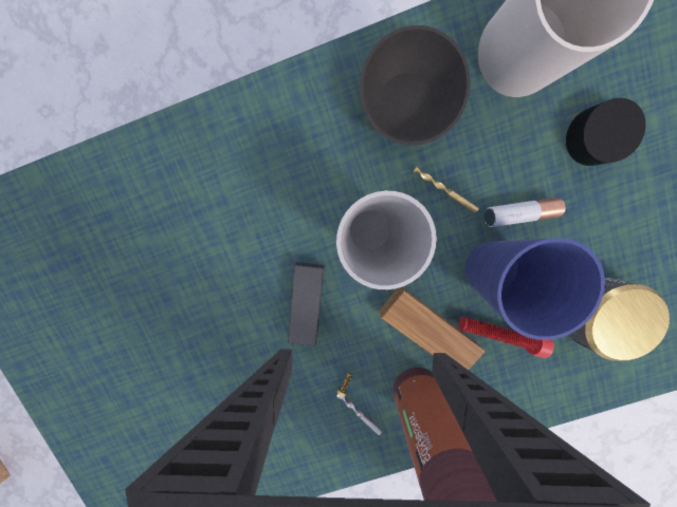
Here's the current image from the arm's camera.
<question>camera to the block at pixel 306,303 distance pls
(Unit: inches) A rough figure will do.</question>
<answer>Depth: 11 in.</answer>
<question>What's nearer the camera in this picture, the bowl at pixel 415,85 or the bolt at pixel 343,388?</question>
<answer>The bowl is closer.</answer>
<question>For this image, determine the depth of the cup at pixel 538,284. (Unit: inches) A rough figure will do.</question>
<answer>Looks like 10 in.</answer>
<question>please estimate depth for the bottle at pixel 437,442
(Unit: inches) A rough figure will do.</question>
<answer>The camera is 9 in from the bottle at pixel 437,442.</answer>
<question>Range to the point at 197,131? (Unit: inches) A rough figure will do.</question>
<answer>11 in, roughly.</answer>
